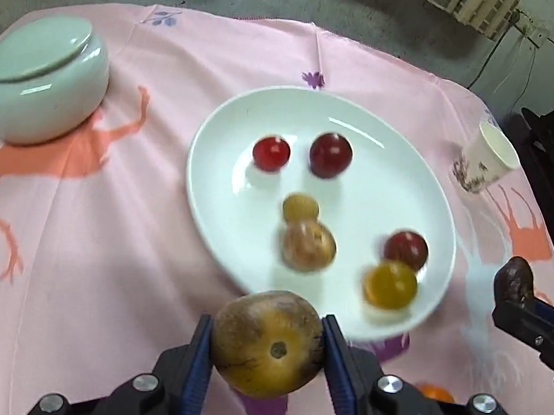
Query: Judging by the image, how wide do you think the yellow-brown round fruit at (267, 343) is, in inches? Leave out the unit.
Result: 1.5
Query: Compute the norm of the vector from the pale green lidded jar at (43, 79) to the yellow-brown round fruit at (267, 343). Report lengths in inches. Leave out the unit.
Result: 10.2
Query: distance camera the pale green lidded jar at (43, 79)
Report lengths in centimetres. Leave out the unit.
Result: 19.1
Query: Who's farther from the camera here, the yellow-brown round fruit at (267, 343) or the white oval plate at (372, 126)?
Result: white oval plate
